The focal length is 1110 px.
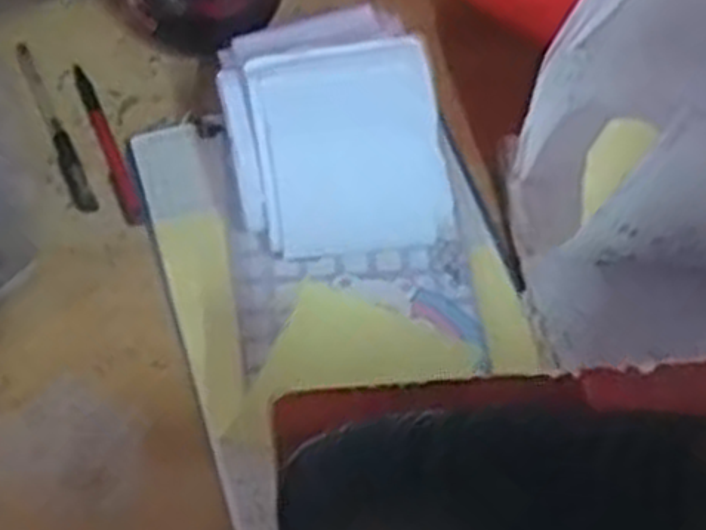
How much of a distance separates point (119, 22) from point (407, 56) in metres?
0.23

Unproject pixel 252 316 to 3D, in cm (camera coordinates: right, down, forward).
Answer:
(-6.3, 3.2, 67.5)

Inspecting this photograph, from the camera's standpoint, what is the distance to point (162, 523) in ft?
1.98

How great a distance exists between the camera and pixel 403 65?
70.6 centimetres

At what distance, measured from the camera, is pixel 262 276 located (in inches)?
26.90

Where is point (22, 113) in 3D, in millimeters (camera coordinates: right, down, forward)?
(-223, -102, 735)

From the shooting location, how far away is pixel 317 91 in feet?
2.26

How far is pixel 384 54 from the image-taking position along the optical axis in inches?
27.82

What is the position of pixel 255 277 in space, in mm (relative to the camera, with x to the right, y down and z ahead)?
(-62, 8, 683)

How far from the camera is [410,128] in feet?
2.30

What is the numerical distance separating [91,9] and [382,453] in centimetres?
52.9

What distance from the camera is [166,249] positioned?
69.9cm

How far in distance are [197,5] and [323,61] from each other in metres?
0.11

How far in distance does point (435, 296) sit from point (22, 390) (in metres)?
0.26

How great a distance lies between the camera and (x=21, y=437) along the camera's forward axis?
62.2cm

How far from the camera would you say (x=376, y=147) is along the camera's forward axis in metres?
0.69
